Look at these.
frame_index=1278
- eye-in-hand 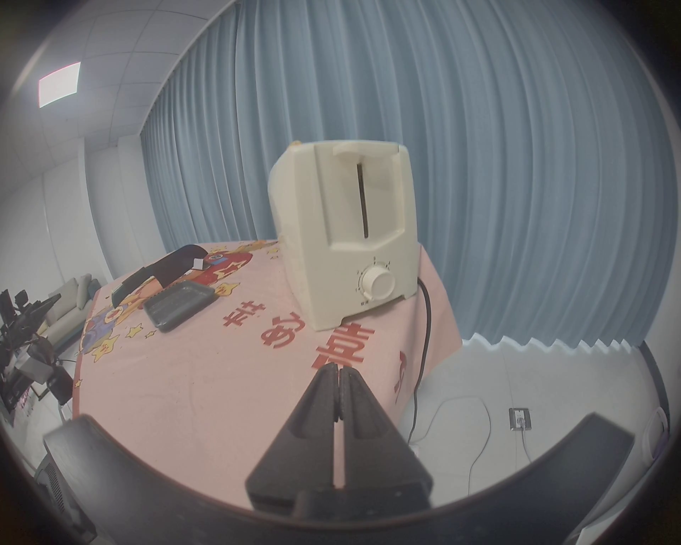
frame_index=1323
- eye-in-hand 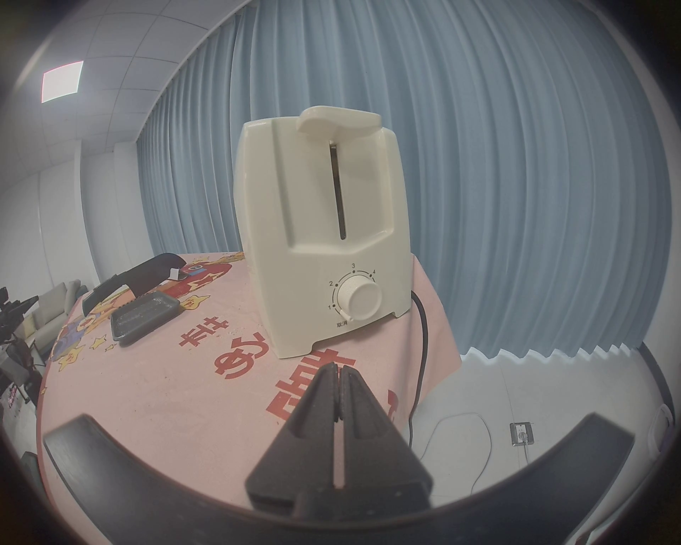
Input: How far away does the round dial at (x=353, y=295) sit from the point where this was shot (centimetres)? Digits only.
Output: 11.9
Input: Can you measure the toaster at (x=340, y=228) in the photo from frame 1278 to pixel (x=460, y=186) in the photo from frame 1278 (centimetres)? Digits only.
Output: 86.3
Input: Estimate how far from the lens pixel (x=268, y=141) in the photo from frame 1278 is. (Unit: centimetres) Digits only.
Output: 96.7
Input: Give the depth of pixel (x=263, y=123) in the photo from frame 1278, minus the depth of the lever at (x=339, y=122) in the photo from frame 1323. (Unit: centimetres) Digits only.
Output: 81.3
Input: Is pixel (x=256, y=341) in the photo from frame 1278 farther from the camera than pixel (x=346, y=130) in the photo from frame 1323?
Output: Yes.
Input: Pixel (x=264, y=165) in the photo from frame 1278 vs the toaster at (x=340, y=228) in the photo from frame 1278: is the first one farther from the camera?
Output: Yes.
